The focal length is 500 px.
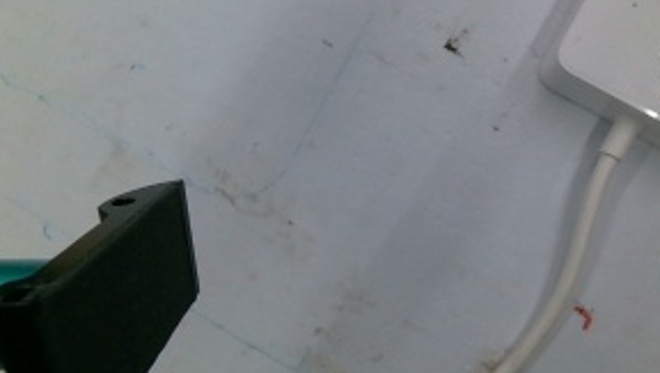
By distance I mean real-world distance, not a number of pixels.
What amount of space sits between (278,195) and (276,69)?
2.36 inches

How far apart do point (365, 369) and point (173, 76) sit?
168mm

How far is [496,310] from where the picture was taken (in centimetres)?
21.8

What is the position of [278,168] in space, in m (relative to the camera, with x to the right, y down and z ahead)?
(-0.024, -0.009, 0.240)

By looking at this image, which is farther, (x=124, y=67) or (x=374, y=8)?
(x=124, y=67)

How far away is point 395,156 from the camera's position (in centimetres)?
22.9

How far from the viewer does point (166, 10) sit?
0.253 metres

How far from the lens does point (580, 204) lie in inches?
7.99

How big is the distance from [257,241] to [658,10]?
0.197 m

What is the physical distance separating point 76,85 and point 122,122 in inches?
1.21

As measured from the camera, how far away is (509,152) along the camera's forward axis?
219 mm

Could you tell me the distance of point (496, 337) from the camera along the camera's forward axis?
21.8 centimetres

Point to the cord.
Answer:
[553, 305]

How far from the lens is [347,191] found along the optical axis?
23.3 cm

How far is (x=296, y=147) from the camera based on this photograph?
238mm

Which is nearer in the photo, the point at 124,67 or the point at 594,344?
the point at 594,344

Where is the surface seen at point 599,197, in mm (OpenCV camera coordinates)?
(113, 5, 198)

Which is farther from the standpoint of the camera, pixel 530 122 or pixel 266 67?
pixel 266 67
